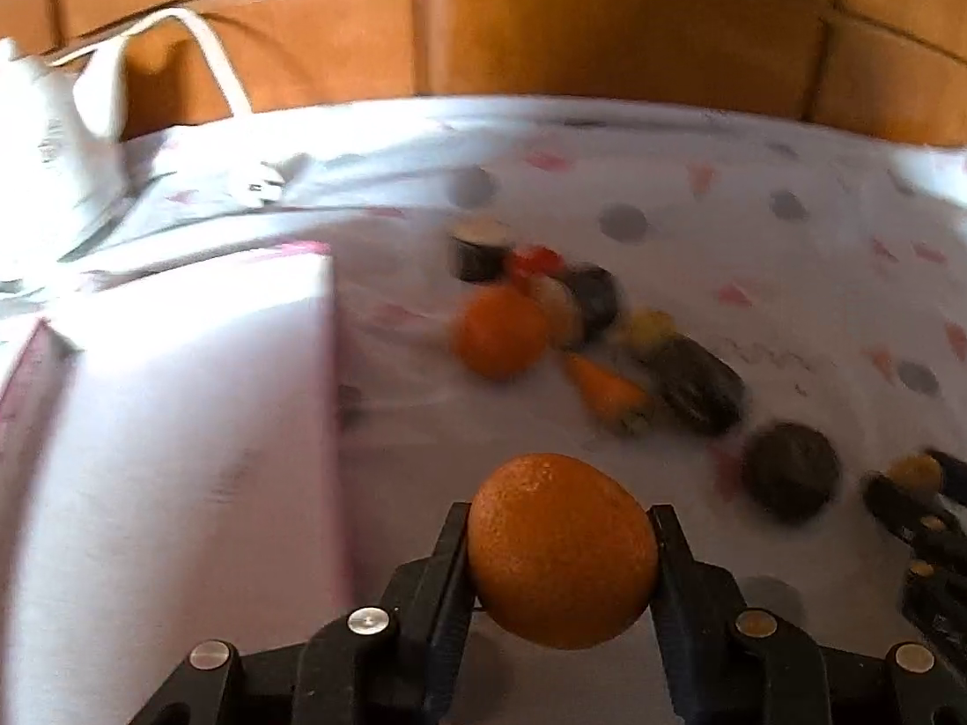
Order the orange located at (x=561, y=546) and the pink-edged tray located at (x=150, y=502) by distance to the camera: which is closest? The orange is closest.
